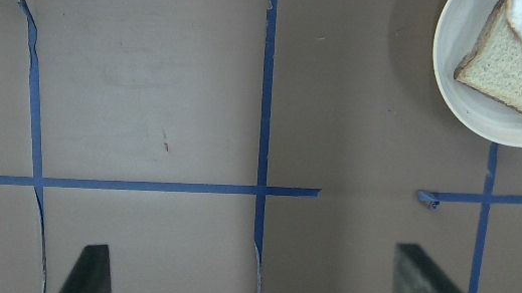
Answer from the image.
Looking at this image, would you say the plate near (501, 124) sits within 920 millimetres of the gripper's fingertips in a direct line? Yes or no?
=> Yes.
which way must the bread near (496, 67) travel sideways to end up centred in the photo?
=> left
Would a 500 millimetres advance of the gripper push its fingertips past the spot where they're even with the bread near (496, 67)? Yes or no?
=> Yes.
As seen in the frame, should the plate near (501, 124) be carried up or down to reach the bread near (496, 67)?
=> up
